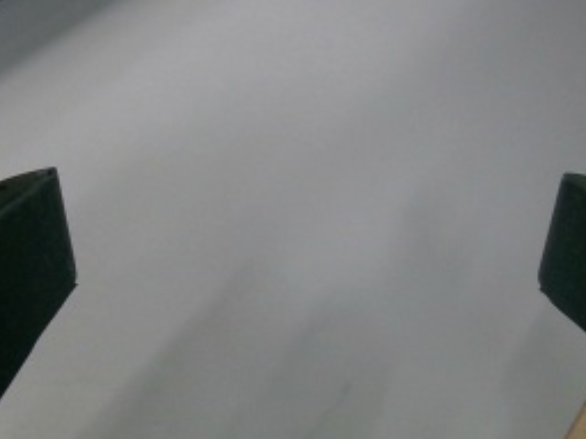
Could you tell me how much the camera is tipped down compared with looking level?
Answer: ~61°
